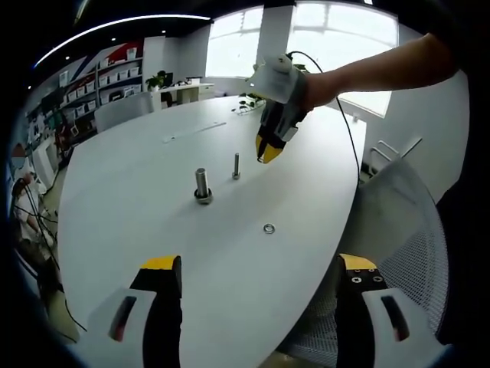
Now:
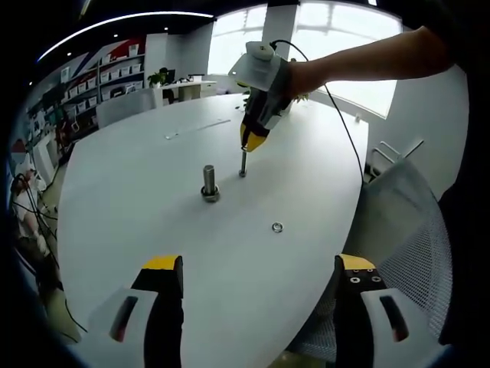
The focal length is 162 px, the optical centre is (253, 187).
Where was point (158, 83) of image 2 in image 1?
[157, 86]
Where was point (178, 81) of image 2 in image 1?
[176, 84]
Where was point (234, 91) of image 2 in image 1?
[232, 93]
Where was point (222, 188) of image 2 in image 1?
[215, 191]
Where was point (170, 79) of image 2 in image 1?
[168, 82]
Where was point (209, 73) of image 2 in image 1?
[207, 75]
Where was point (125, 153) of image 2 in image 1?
[123, 158]
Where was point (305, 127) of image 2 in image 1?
[302, 128]
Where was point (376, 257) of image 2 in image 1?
[371, 258]
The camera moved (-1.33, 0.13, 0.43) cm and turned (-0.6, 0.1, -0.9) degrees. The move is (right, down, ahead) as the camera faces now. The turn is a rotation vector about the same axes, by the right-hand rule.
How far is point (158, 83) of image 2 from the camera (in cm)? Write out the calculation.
In image 1: (157, 86)
Lens distortion: too large to triangulate
Depth ≈ 231.0 cm
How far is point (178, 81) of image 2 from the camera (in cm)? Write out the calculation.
In image 1: (176, 84)
Lens distortion: too large to triangulate
Depth ≈ 281.6 cm
